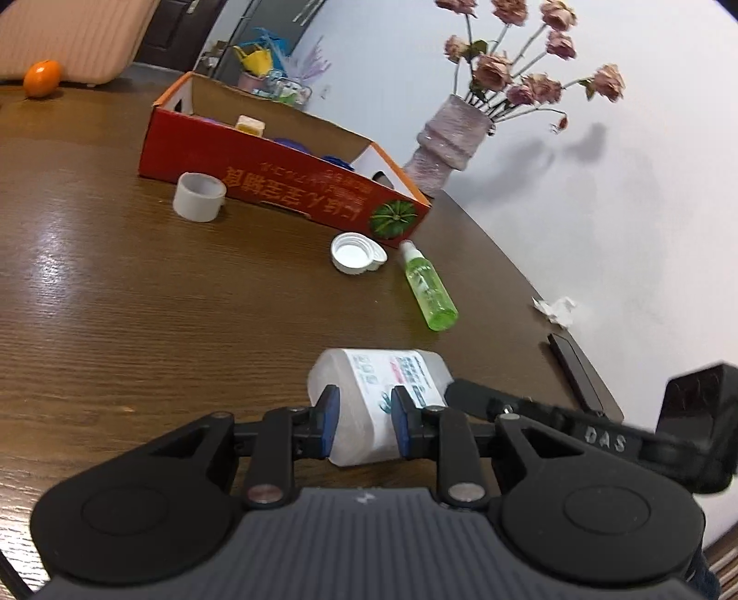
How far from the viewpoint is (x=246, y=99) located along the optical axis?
417 mm

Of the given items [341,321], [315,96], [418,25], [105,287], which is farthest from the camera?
[315,96]

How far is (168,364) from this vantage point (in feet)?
0.538

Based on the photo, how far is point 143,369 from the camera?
153 millimetres

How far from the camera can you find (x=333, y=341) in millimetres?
251

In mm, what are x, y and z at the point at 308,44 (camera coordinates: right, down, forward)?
(-455, -2057, 2073)

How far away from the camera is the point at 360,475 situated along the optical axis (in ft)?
0.595

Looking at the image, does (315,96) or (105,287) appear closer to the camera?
(105,287)

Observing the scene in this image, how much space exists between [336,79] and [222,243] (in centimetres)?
185.7

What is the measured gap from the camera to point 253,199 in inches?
12.60

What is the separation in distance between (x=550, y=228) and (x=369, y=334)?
0.645 meters

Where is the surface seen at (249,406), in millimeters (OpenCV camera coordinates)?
(-65, 54, 177)

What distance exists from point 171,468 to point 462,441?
2.81 inches

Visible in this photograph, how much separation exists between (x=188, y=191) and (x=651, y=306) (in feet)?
2.546

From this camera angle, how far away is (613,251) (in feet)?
1.941

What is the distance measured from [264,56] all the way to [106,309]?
108.42 inches

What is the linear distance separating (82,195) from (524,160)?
2.972ft

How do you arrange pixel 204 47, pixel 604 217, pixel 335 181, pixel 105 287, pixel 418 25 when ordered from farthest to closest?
pixel 204 47
pixel 418 25
pixel 604 217
pixel 335 181
pixel 105 287

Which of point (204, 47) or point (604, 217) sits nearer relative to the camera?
point (604, 217)

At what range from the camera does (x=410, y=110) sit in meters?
1.157

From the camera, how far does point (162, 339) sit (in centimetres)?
17.2

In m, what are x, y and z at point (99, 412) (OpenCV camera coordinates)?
(-0.128, 0.049, 0.122)

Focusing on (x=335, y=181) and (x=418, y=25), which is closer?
(x=335, y=181)
